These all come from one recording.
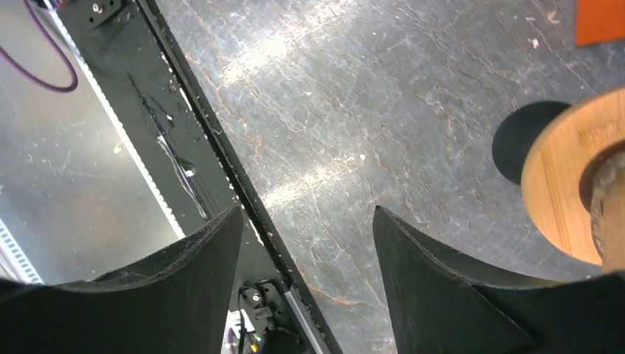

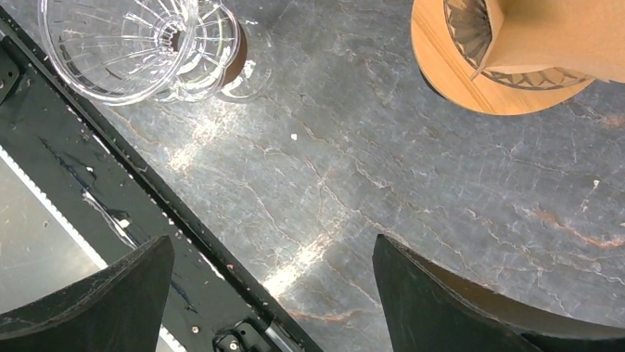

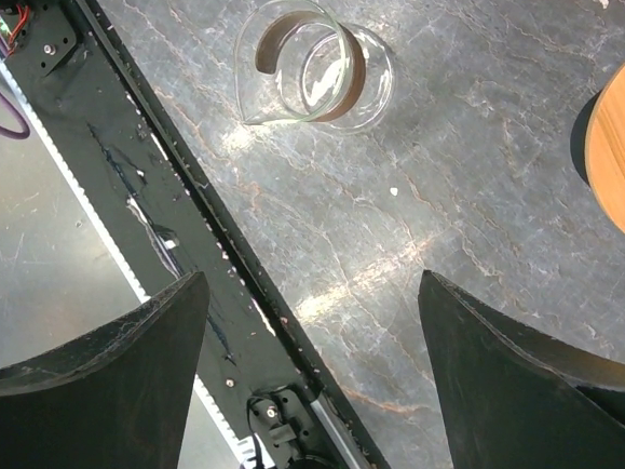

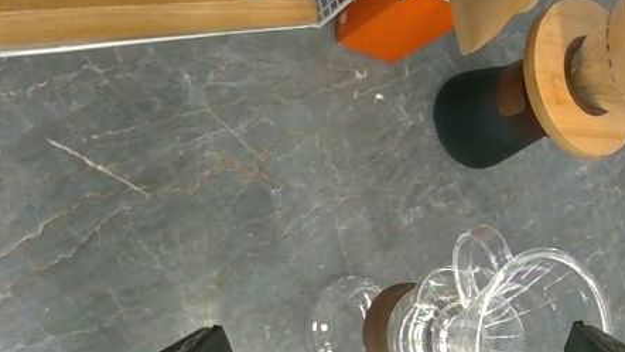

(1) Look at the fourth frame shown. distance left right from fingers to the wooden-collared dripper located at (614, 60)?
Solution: right: 136 millimetres
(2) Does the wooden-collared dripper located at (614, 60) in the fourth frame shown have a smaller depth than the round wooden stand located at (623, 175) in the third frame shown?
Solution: no
